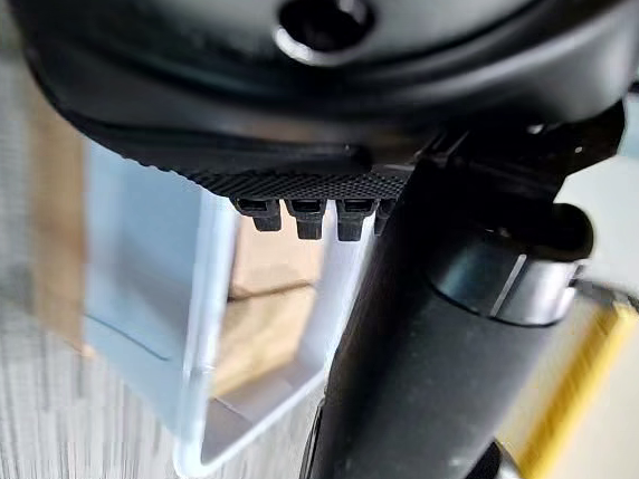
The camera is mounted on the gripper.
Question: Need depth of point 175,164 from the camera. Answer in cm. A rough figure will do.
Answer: The camera sees point 175,164 at a depth of 7 centimeters.

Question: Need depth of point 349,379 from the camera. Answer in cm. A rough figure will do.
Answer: The camera sees point 349,379 at a depth of 7 centimeters.

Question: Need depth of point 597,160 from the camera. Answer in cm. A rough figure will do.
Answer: The camera sees point 597,160 at a depth of 5 centimeters.

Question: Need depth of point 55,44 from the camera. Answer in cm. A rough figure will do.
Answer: The camera sees point 55,44 at a depth of 5 centimeters.

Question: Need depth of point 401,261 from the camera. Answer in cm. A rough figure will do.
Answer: The camera sees point 401,261 at a depth of 6 centimeters.

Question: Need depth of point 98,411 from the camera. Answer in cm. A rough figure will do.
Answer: The camera sees point 98,411 at a depth of 84 centimeters.

